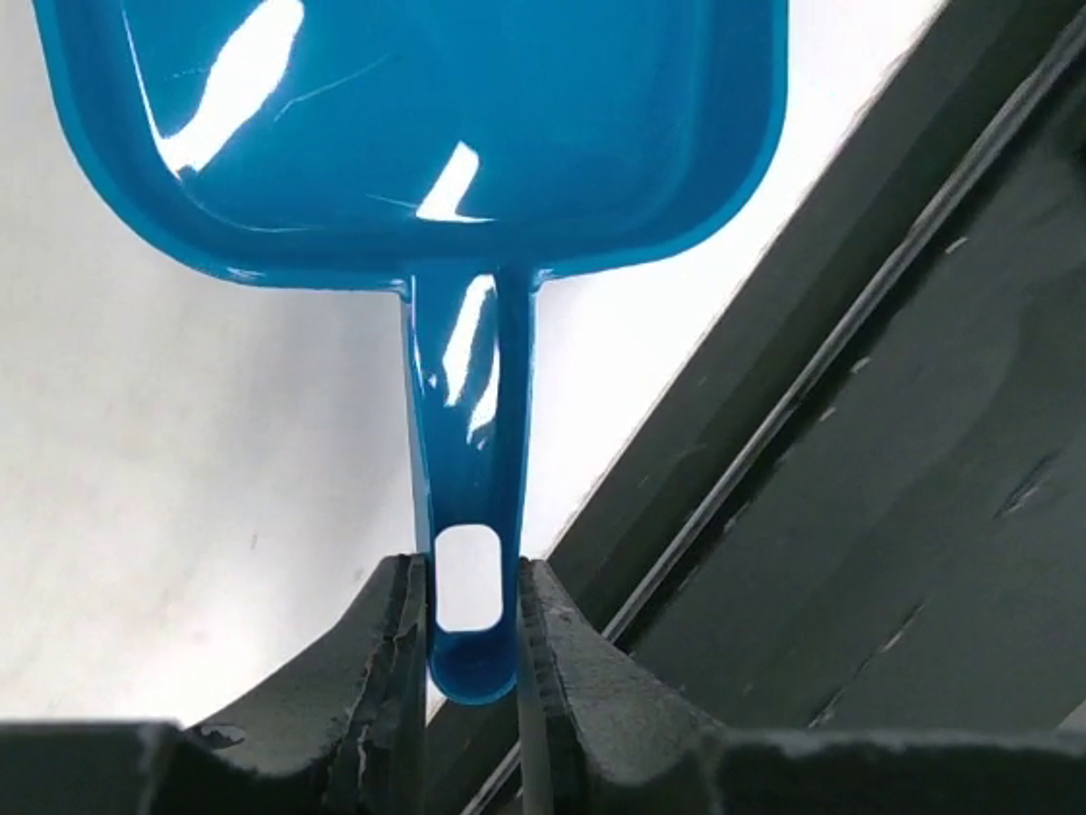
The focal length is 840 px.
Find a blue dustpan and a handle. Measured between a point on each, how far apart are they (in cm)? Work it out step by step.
Blue dustpan: at (430, 150), depth ≈ 14.0 cm
Handle: at (465, 304), depth ≈ 13.8 cm
Offset across the image ≈ 2.7 cm
Depth offset = 14.0 - 13.8 = 0.2 cm
Total distance = √(offset across the image² + depth offset²) = √(2.7² + 0.2²) = 2.7 cm
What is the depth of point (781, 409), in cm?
22.2
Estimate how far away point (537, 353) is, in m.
0.205
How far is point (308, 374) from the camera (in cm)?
20.5
